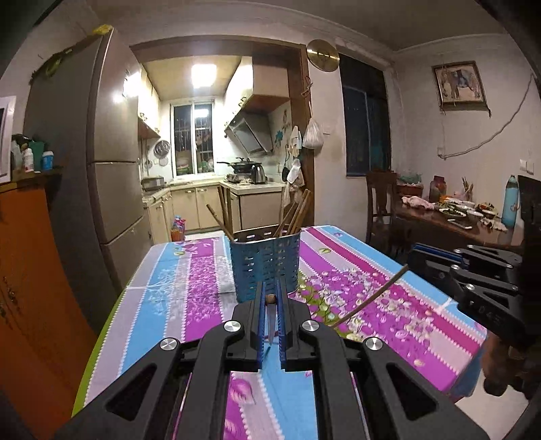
**Question:** Find a blue perforated utensil holder. Give the pixel, then the depth in meters. Answer "n/a" if you can't see it.
**Answer:** (265, 264), 0.407 m

**Question:** Range to the floral striped cloth at (189, 291)? Answer "n/a" if you can't see it.
**Answer:** 0.468 m.

